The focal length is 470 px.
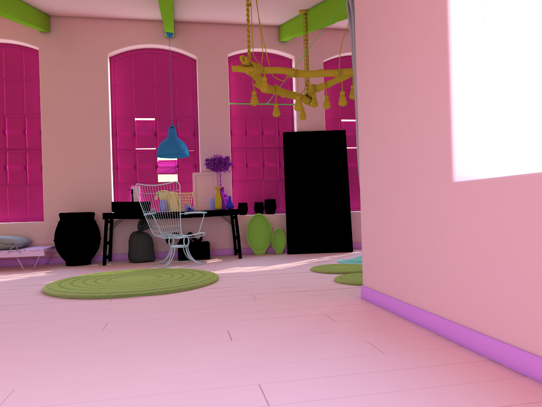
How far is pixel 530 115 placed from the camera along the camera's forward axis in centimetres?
289

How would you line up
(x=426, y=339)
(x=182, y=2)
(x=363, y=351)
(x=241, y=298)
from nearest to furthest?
(x=363, y=351) < (x=426, y=339) < (x=241, y=298) < (x=182, y=2)

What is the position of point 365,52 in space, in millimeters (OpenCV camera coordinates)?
(781, -1294, 3880)

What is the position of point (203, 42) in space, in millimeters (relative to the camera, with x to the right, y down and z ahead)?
(-1194, -2939, 8306)

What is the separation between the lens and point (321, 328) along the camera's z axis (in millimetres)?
3111

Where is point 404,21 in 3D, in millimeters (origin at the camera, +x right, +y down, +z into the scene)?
(912, -1283, 3216)

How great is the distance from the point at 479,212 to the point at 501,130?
0.70 metres

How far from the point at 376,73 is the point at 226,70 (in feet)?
16.9

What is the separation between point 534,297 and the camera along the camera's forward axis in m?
2.10

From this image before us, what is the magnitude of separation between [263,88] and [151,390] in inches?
153

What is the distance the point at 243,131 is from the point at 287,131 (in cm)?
82

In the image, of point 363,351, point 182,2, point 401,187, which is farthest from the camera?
point 182,2

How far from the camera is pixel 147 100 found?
8.32 metres

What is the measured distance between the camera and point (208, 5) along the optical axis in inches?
254

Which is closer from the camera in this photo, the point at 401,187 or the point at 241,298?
the point at 401,187

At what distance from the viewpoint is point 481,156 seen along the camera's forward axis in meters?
2.74

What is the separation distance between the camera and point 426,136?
2968 mm

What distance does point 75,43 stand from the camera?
790cm

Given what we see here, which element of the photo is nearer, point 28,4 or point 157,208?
point 28,4

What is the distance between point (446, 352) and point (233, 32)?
7.26 metres

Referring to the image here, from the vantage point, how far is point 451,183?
2.72 metres

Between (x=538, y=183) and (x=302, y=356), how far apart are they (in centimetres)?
144

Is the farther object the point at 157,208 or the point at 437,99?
the point at 157,208
